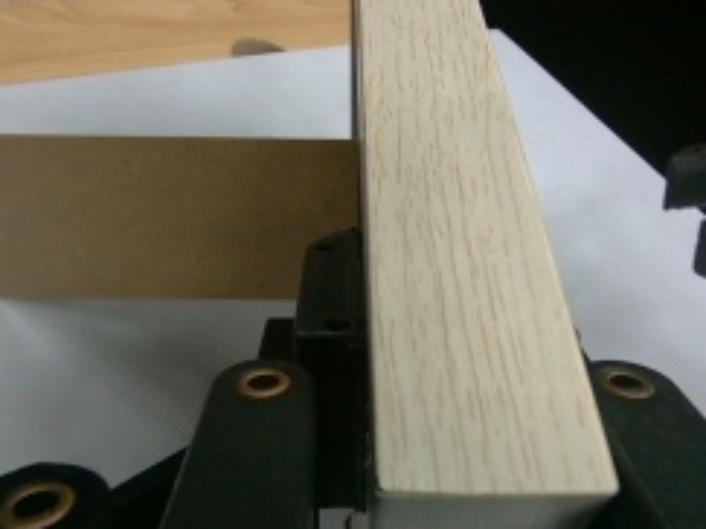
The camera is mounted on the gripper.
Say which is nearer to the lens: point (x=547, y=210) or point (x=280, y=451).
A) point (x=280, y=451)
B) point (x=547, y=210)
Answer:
A
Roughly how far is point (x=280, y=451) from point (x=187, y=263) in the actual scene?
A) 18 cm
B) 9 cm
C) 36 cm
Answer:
A
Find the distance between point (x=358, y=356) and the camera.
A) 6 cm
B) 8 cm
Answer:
B
